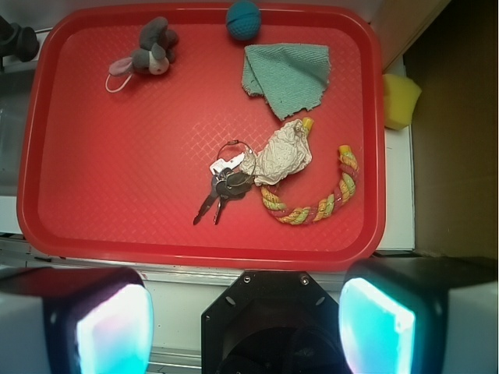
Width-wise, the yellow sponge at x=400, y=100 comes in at 3.5 centimetres.
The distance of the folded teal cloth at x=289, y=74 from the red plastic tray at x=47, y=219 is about 30.8 centimetres.
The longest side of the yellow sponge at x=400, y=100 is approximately 5.6 centimetres.
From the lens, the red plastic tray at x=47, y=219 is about 27.4 centimetres away.
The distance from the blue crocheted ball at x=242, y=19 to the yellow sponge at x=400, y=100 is 18.5 centimetres.
